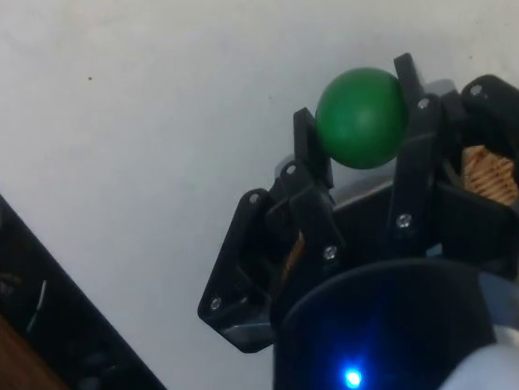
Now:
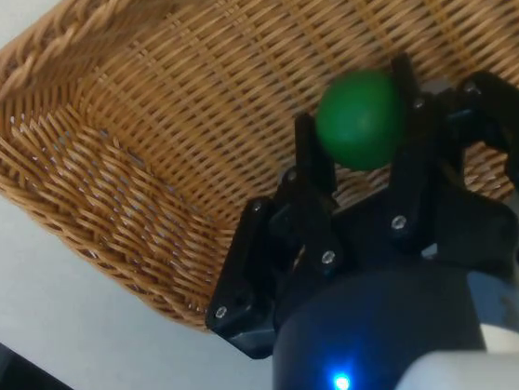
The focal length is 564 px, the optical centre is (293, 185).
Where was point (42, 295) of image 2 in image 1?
[219, 360]
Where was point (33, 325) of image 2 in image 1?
[201, 382]
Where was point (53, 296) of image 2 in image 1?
[227, 362]
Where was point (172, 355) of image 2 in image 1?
out of view
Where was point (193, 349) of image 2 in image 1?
out of view
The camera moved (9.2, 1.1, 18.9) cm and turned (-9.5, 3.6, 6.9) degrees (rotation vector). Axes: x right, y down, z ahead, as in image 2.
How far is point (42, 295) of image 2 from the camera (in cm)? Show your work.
Same point in image 1: (219, 360)
Lens distortion: small
With the camera's turn undone = (219, 360) rotated by (9.5, -3.6, -6.9) degrees = (202, 272)
Shift in x = 202 − 42 = 160 px
Pixels from centre = 202 − 293 = -91 px
Depth = (focal length × move right − pixels from centre × move ahead) ÷ shift = (564 × 9.2 − (-91) × 18.9) ÷ 160 = (5188.8 − (-1719.9)) ÷ 160 = 6908.7 ÷ 160 = 43.2 cm
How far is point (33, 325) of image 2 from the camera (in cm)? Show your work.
Same point in image 1: (201, 382)
Lens distortion: small
With the camera's turn undone = (201, 382) rotated by (9.5, -3.6, -6.9) degrees = (187, 295)
Shift in x = 187 − 33 = 154 px
Pixels from centre = 187 − 293 = -106 px
Depth = (focal length × move right − pixels from centre × move ahead) ÷ shift = (564 × 9.2 − (-106) × 18.9) ÷ 154 = (5188.8 − (-2003.4)) ÷ 154 = 7192.2 ÷ 154 = 46.7 cm
